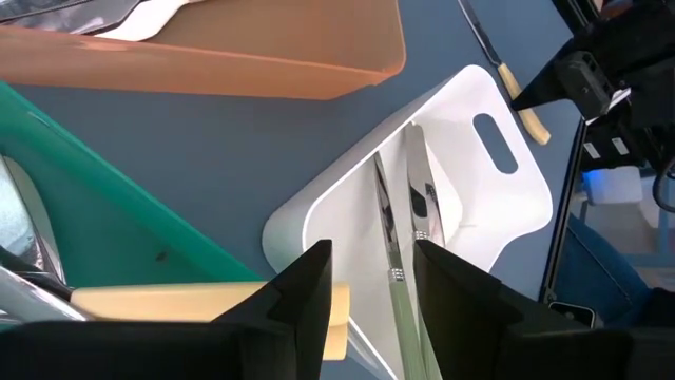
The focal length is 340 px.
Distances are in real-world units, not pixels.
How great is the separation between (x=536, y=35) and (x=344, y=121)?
352mm

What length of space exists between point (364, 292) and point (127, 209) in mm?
167

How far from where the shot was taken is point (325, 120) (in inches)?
10.35

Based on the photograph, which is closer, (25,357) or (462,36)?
(25,357)

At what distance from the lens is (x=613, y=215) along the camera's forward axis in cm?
215.8

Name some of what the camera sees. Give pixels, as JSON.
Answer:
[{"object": "green tray", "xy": [117, 201]}]

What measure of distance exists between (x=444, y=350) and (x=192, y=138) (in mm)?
187

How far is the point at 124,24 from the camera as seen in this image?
191 mm

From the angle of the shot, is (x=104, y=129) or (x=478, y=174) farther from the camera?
(x=478, y=174)

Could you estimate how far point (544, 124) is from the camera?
1.458ft

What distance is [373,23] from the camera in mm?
238

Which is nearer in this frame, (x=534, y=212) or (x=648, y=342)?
(x=648, y=342)

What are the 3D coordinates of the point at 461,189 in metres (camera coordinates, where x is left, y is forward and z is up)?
(-0.113, 0.320, 0.004)

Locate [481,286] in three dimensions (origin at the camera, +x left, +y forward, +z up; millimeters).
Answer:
(-30, 73, -20)

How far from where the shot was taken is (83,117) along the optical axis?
181 mm

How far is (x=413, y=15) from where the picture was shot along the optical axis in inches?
13.04

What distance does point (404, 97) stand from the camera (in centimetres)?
31.2

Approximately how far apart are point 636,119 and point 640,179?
2.281 ft
